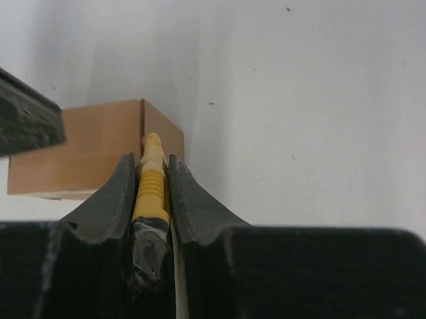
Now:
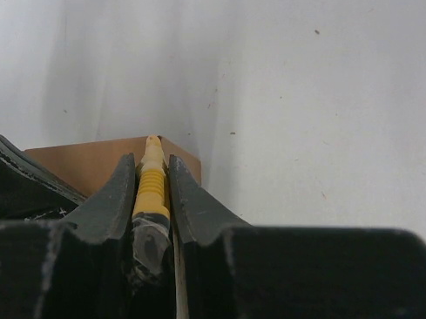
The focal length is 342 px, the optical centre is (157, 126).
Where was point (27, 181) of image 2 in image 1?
moved
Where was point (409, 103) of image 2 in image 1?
[369, 72]
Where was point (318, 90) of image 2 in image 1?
[289, 62]
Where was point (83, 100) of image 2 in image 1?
[70, 77]
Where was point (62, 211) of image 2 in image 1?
moved
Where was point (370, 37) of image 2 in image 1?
[336, 13]
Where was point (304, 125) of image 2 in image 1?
[276, 95]
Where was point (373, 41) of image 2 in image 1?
[338, 17]
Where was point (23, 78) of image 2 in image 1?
[11, 57]
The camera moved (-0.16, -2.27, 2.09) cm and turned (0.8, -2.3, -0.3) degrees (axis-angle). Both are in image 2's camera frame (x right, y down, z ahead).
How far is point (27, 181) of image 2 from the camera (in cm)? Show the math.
In image 1: it moved, so can't triangulate
Depth ≈ 16.8 cm
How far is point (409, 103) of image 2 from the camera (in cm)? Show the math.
In image 1: (369, 72)
Lens distortion: too large to triangulate
Depth ≈ 25.5 cm
